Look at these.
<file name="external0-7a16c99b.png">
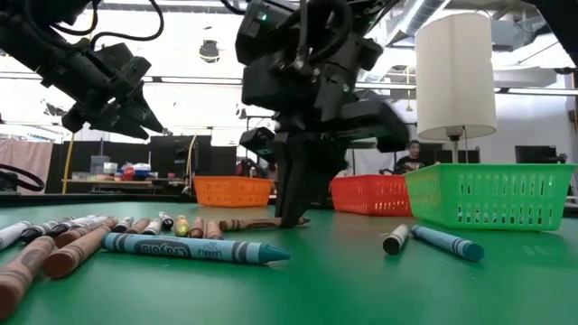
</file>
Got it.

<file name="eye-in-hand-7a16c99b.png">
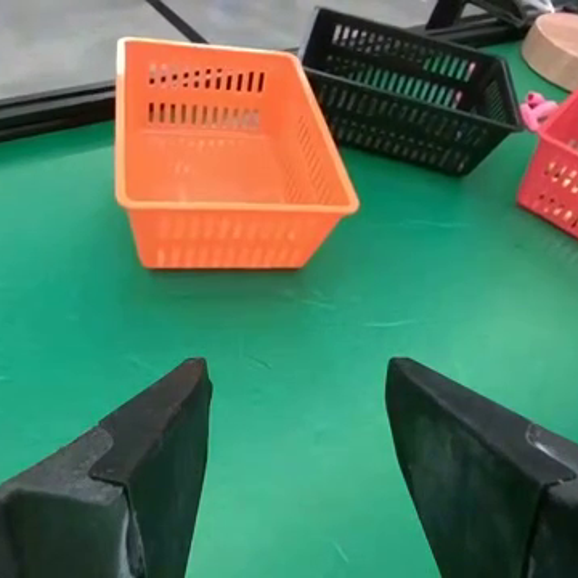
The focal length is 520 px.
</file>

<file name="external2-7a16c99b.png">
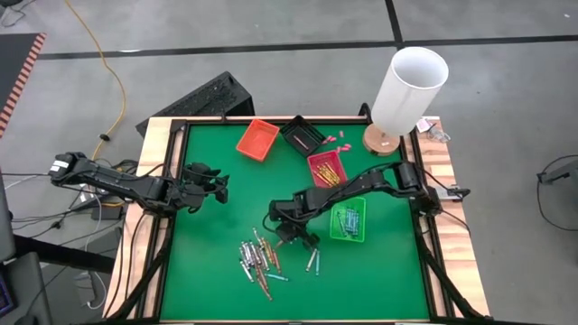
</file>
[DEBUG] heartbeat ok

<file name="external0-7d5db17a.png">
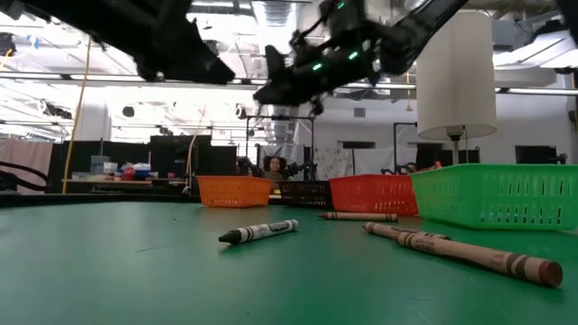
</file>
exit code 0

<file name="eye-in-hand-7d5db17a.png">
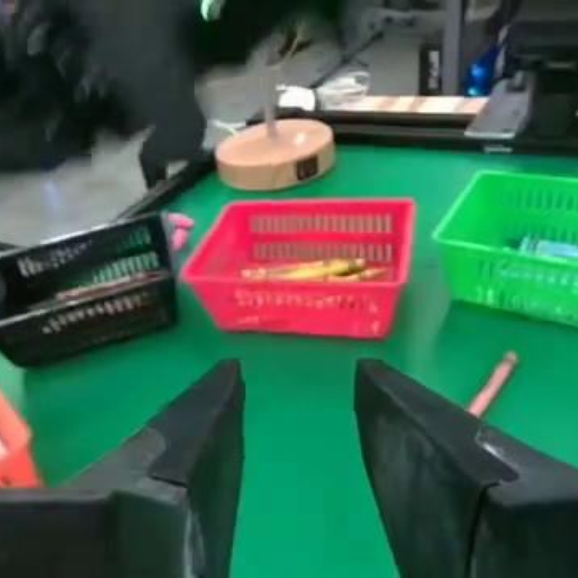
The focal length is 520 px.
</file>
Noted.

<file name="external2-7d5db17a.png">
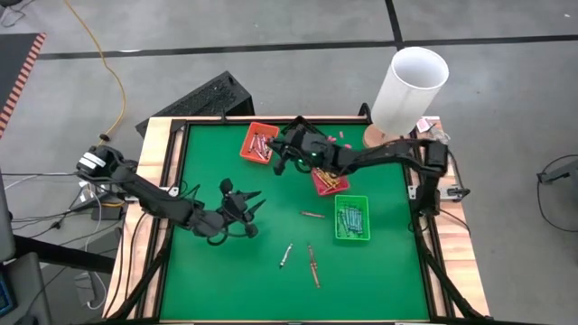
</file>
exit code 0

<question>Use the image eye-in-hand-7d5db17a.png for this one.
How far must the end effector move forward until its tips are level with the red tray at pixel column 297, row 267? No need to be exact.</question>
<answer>31 centimetres.</answer>
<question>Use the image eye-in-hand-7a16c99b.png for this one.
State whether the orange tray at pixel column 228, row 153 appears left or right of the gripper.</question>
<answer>Left.</answer>
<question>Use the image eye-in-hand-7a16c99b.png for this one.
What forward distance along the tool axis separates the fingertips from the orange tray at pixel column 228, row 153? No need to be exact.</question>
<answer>27 centimetres.</answer>
